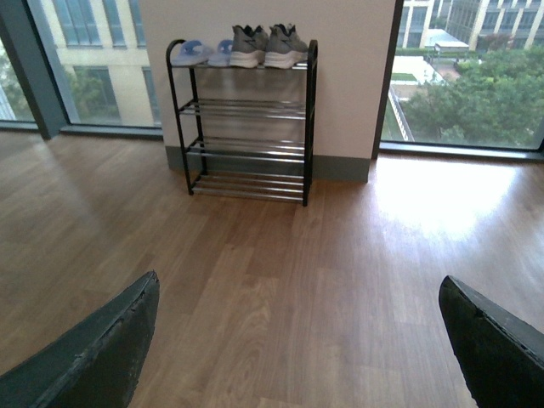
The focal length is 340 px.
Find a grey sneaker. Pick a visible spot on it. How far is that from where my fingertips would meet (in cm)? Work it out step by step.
Where the fingertips would meet: pixel (298, 284), depth ≈ 10.0 cm
Grey sneaker: pixel (250, 42), depth ≈ 113.2 cm
Ahead = object depth - fingertip depth = 113.2 - 10.0 = 103.2 cm
Right of the fingertips ≈ -8.2 cm
Down from the fingertips ≈ -57.7 cm
Straight-line distance = √(ahead² + right² + down²) = √(103.2² + (-8.2)² + (-57.7)²) = 118.5 cm
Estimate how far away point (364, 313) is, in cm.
91.7
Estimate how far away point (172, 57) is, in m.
1.331
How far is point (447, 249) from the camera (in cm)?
112.4
